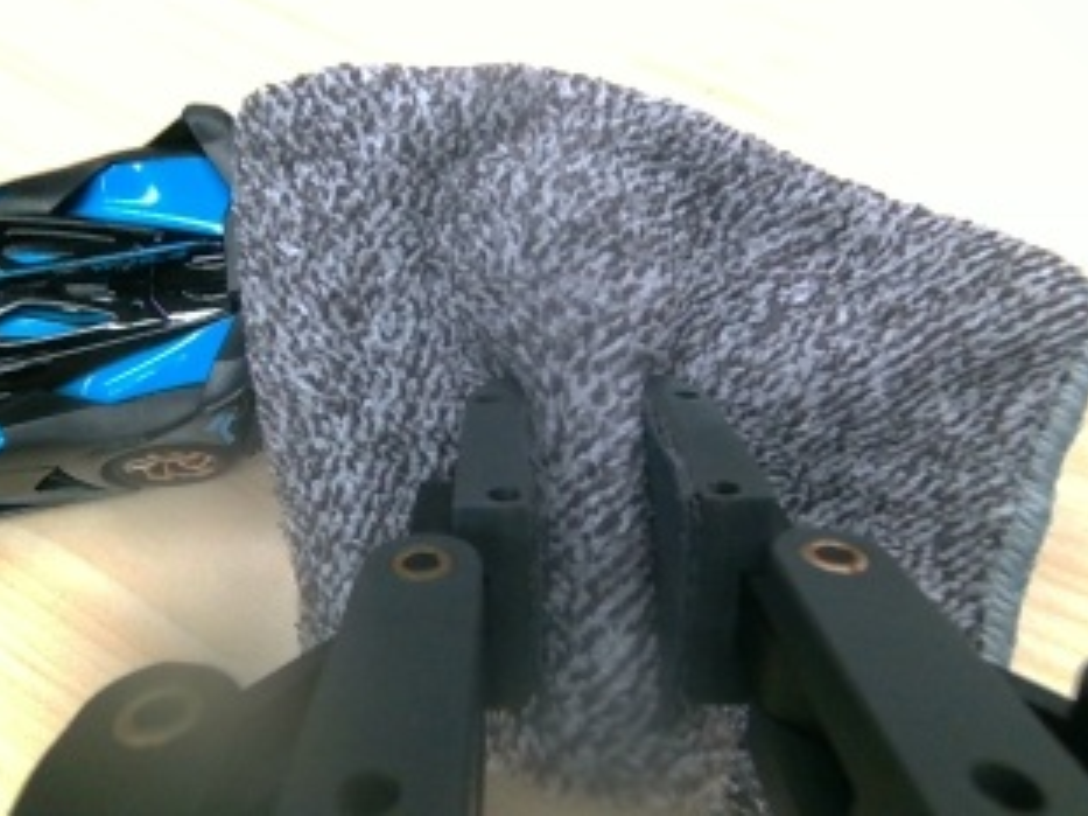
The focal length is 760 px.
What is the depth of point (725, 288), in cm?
9.8
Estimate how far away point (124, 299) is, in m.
0.138
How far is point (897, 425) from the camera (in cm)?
9.6
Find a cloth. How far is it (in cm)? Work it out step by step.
Location: (683, 292)
Endpoints: (507, 749), (709, 119)
Apparent size = √((709 − 507)² + (749 − 119)²) = 662 px
Actual size ≈ 8.3 cm
Depth = focal length × actual size ÷ apparent size = 760 × 8.3 ÷ 662 = 9.5 cm
